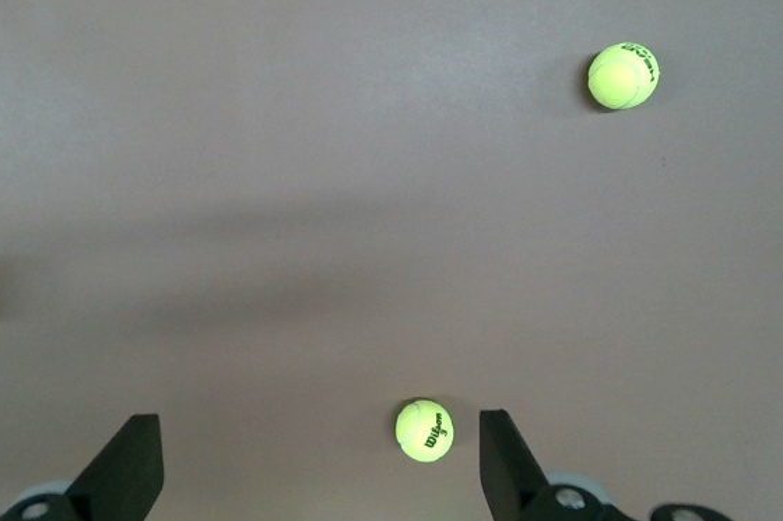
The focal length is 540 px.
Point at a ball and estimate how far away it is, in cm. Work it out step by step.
Position in the image: (622, 77)
Edges: (609, 48), (637, 103)
Span in pixels = √((637 - 609)² + (103 - 48)²) = 62 px
Actual span ≈ 6.3 cm
Distance = focal length · actual span / span in pixels = 540 · 6.3 / 62 = 54.9 cm
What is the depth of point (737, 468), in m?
0.67
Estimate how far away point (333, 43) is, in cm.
59.7
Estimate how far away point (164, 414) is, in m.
0.69
